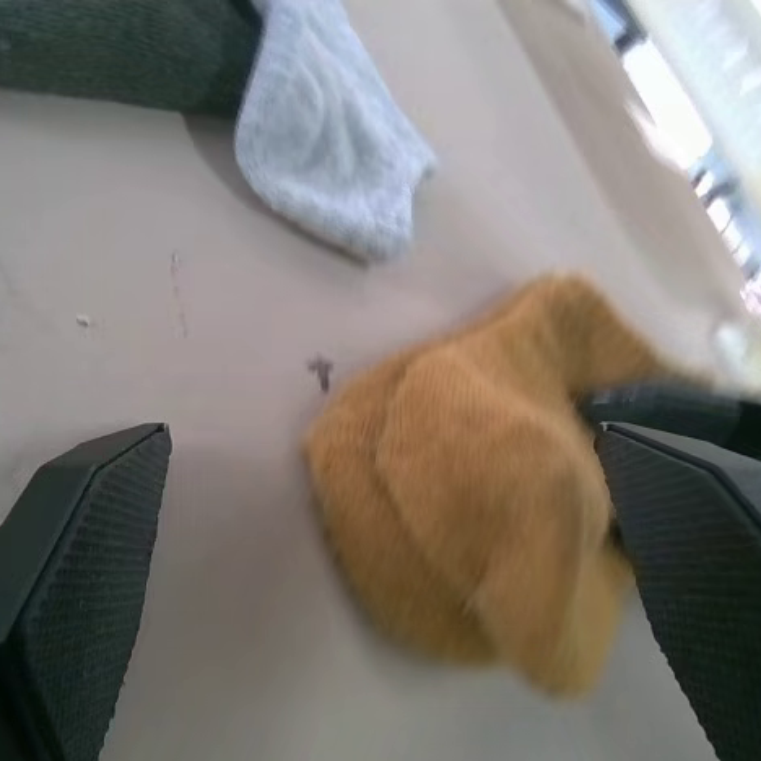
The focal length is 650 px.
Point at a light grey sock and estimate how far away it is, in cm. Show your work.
Position in the image: (332, 155)
Edges: (262, 39), (394, 255)
Span in the image = sqrt((394 - 262)^2 + (255 - 39)^2) = 253 px
Physical span ≈ 6.1 cm
Distance from the camera = focal length * physical span / span in the image = 650 * 6.1 / 253 = 15.7 cm
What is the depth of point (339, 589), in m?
0.115
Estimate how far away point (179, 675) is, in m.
0.089
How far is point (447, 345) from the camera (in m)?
0.163
